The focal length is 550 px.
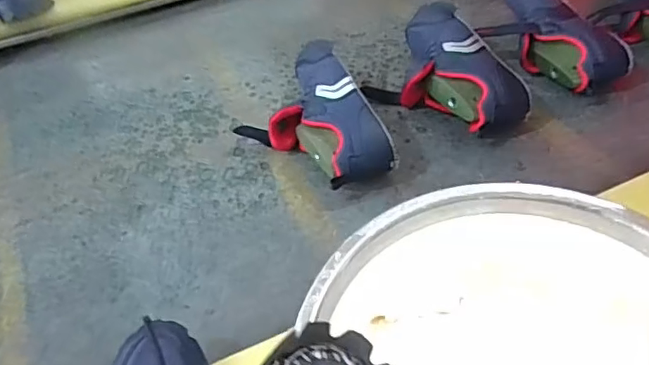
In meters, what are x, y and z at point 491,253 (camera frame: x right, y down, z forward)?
(0.146, 0.062, 0.483)

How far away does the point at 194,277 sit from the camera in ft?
2.053

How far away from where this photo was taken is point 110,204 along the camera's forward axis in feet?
2.331

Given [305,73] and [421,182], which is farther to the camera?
[305,73]

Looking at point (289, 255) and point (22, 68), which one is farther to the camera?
point (22, 68)

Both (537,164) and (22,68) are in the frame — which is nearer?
(537,164)

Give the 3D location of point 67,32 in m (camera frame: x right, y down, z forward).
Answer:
(-0.481, -0.281, 1.036)

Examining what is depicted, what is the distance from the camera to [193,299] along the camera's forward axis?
607mm

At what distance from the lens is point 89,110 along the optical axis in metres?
0.858

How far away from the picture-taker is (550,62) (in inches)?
31.98

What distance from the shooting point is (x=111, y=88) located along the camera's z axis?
0.896 meters

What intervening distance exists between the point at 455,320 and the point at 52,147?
642 mm

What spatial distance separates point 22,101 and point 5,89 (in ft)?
0.174

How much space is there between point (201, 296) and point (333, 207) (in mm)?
188

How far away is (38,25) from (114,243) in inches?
21.47

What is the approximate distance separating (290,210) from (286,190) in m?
0.034

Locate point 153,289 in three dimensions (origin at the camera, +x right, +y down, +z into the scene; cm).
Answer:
(-19.2, 12.0, 62.1)

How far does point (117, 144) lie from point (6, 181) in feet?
0.508

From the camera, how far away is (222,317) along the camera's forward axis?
58.9cm

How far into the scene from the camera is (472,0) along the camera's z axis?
1.012 m

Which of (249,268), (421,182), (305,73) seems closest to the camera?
(249,268)

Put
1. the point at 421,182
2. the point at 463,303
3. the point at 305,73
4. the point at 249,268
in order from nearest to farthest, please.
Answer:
the point at 463,303
the point at 249,268
the point at 421,182
the point at 305,73

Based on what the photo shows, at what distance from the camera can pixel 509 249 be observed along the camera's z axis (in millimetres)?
481
